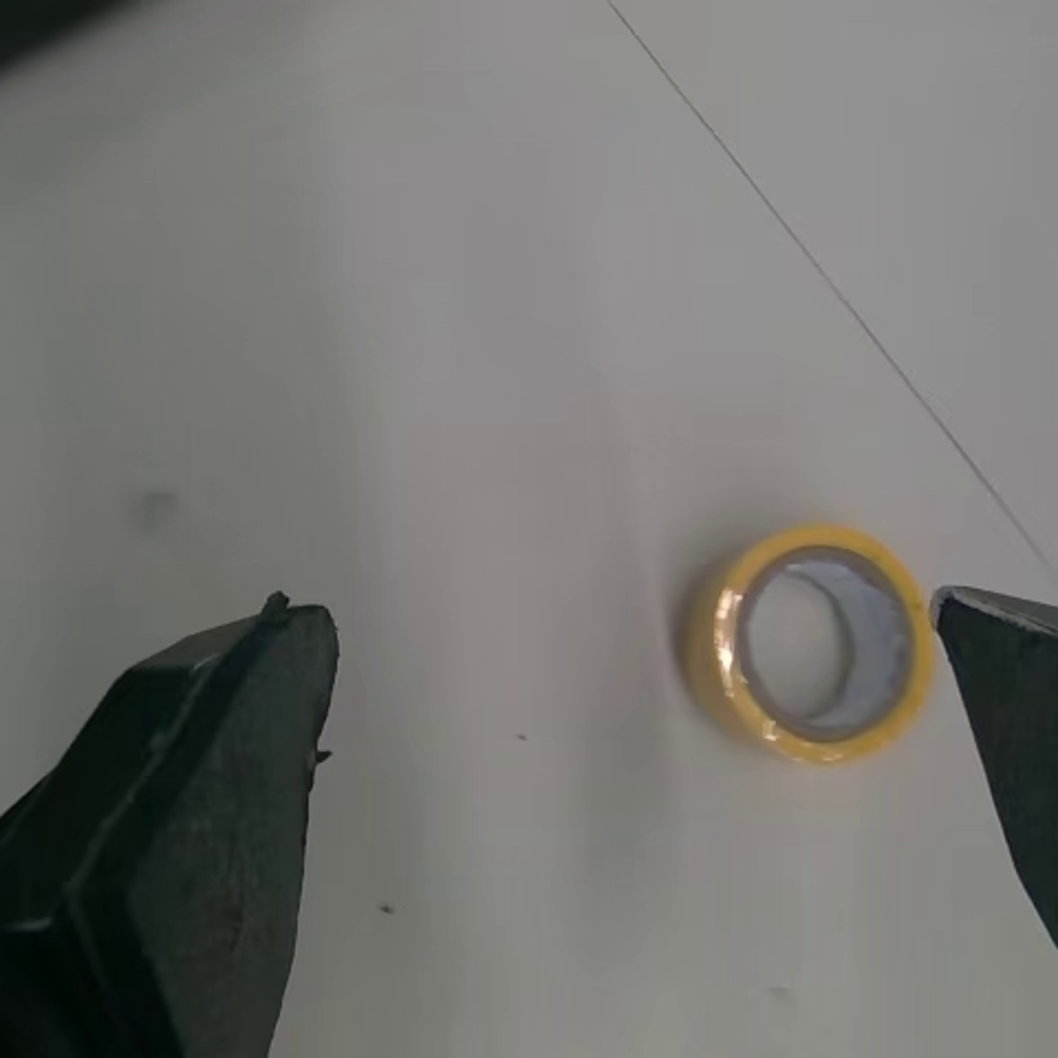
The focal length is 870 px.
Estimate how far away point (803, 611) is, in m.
0.172
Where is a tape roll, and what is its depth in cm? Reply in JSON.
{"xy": [880, 607], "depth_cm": 17.0}
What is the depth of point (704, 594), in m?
0.167
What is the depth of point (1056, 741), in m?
0.076
